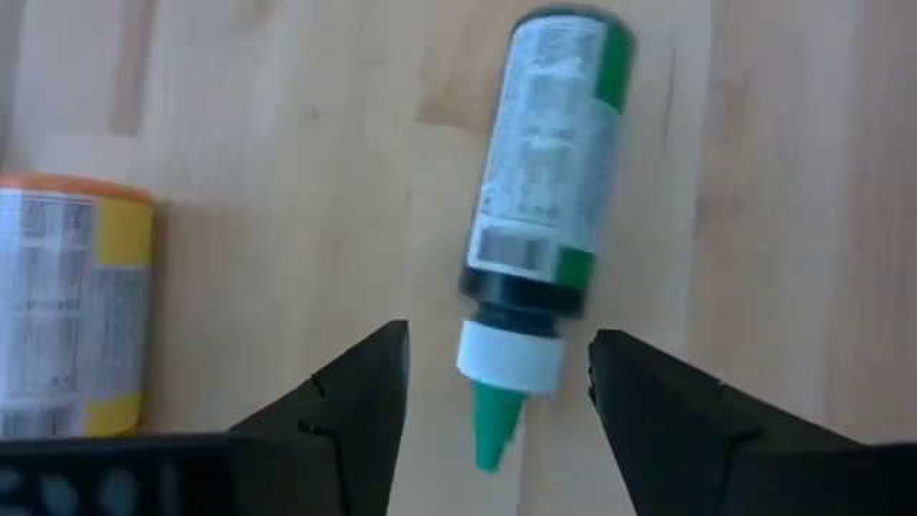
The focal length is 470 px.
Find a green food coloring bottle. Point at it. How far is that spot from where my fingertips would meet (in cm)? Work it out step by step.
Where the fingertips would meet: at (505, 345), depth ≈ 11.0 cm
Green food coloring bottle: at (546, 201), depth ≈ 12.3 cm
Forward = object depth - fingertip depth = 12.3 - 11.0 = 1.3 cm
Right of the fingertips ≈ 1.2 cm
Down from the fingertips ≈ -3.6 cm
Distance = √(forward² + right² + down²) = √(1.3² + 1.2² + (-3.6)²) = 4.0 cm
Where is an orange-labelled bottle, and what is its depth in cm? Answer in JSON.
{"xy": [69, 310], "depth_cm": 12.3}
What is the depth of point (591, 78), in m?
0.125
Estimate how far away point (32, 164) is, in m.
0.160
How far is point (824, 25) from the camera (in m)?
0.166
